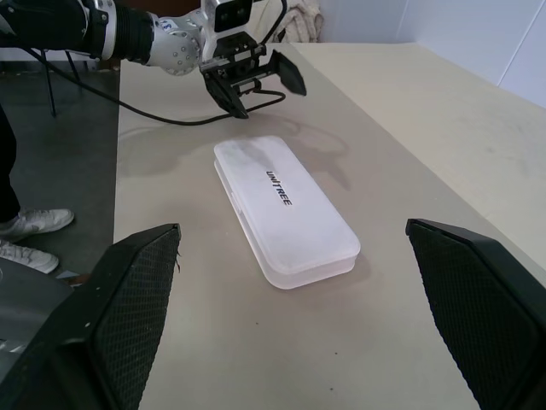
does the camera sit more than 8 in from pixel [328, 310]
Yes.

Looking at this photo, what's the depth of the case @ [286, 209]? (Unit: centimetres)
Roughly 33.3 cm.

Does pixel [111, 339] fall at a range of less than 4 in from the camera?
Yes.

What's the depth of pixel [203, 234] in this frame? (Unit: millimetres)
Its depth is about 334 mm.

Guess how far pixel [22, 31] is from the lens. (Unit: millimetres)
It's roughly 304 mm from the lens.

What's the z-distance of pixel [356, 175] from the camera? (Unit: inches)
Maybe 16.9 in.

